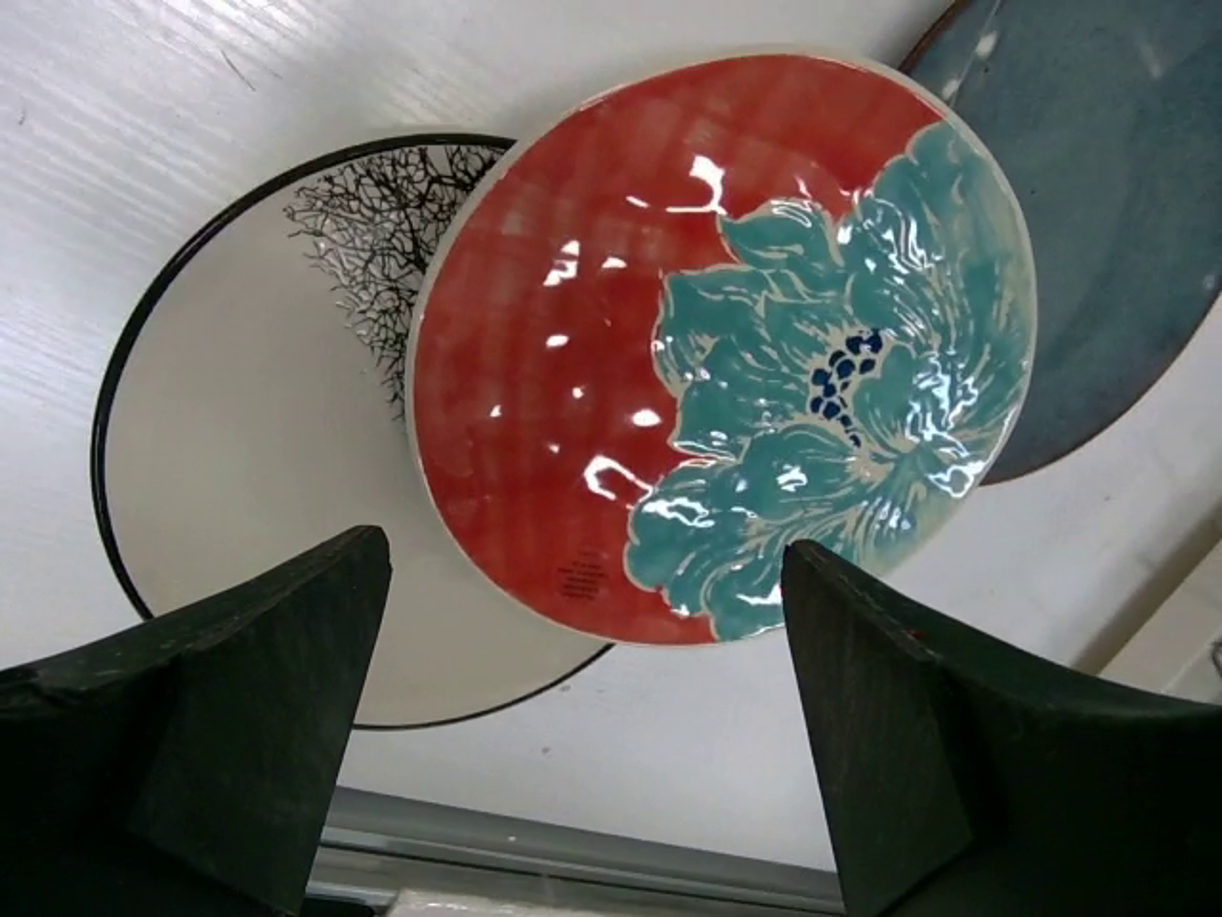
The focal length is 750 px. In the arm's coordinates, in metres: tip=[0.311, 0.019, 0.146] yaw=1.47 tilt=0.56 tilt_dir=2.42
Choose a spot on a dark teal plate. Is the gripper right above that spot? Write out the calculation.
Dark teal plate: at (1093, 96)
Going straight down, the gripper lands at: (481, 382)
Error right in the picture ≈ 0.243 m
Error up in the picture ≈ 0.087 m
Picture right, in the arm's axes = (cos(yaw), sin(yaw)) = (cos(1.47), sin(1.47)) = (0.101, 0.995)
Picture up, in the arm's axes = (-sin(yaw), cos(yaw)) = (-0.995, 0.101)
Move = error right × picture right + error up × picture up = 0.243 × (0.101, 0.995) + 0.087 × (-0.995, 0.101) = (-0.062, 0.251) m
Target = tip + move = (0.311, 0.019) + (-0.062, 0.251) = (0.249, 0.270) m
Distance to move = √((-0.062)² + 0.251²) = 0.259 m
Lined up (within 0.02 m)? 0.259 ≥ 0.02, so no
